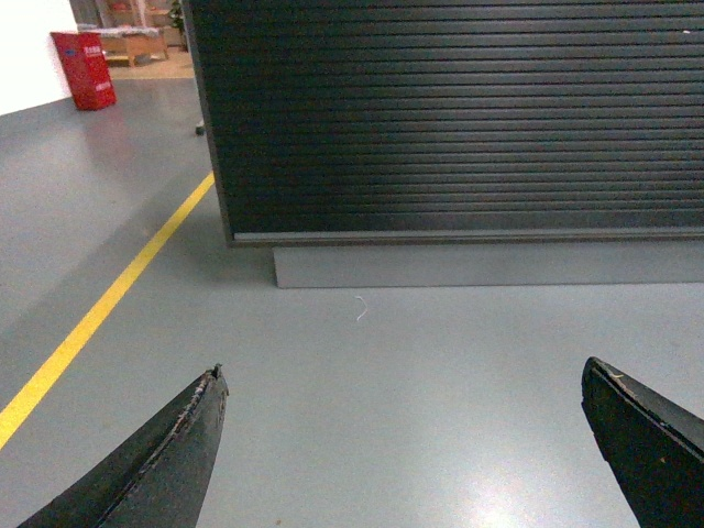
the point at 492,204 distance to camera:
99.3 cm
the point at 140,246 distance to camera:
135.9 cm
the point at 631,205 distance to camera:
99.8 cm
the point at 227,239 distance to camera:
103.5 cm
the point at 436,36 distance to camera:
82.9 cm
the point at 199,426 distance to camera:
8.6 cm
